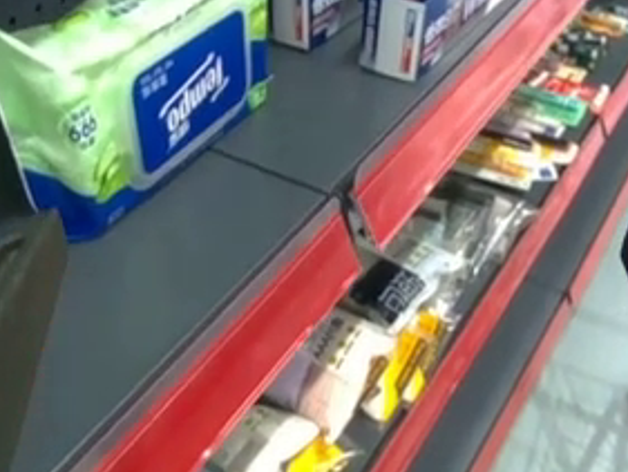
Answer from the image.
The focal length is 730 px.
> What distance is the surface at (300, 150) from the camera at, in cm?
44 cm
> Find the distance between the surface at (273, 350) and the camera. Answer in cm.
36 cm
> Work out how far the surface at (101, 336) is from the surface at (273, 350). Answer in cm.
8 cm
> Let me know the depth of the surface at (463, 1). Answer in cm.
52 cm
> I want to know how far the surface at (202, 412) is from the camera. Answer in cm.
32 cm
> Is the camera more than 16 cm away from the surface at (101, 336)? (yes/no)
yes
